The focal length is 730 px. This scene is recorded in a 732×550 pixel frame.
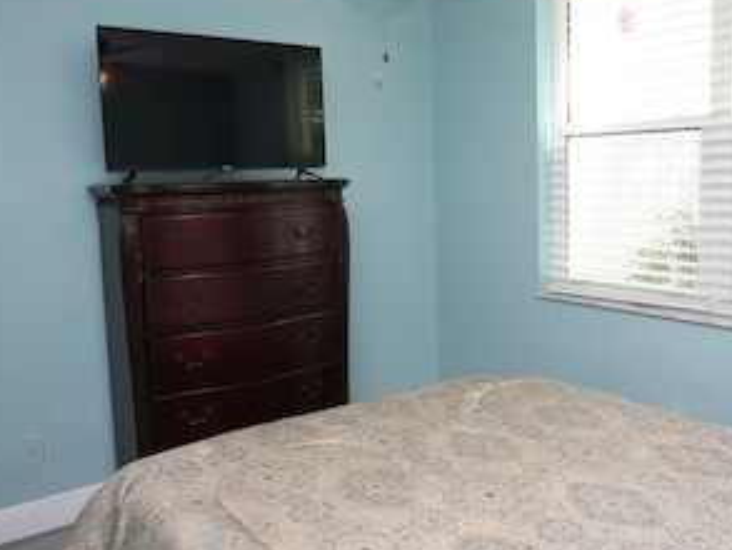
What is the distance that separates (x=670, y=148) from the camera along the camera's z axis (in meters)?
2.93

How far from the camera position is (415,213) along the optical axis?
401 cm

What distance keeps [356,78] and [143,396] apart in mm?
1851

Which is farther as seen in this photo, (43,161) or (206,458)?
(43,161)

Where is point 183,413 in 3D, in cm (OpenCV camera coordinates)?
(-69, 54, 300)

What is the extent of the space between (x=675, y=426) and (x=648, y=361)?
3.39 feet

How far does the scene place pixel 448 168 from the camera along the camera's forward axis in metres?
3.93

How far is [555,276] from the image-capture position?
3445 mm

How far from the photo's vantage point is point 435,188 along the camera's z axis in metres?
4.04

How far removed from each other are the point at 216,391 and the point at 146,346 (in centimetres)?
33

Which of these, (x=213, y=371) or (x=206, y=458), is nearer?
(x=206, y=458)

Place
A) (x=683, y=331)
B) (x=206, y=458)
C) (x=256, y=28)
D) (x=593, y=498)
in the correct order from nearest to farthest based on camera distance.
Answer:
(x=593, y=498) → (x=206, y=458) → (x=683, y=331) → (x=256, y=28)

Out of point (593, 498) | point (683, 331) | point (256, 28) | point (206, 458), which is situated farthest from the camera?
point (256, 28)

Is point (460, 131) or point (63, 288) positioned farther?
point (460, 131)

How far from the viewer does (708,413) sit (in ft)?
9.10

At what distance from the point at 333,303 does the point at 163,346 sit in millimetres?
747

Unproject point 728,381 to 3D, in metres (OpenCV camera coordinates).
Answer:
(1.41, 0.41, 2.70)

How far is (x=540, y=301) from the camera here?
347cm

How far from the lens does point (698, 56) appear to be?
109 inches

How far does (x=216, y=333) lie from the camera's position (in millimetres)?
3040

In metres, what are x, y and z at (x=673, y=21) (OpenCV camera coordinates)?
(1.26, -1.04, 2.84)

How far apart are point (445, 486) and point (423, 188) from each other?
2.48 m

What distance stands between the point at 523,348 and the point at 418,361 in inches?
28.0
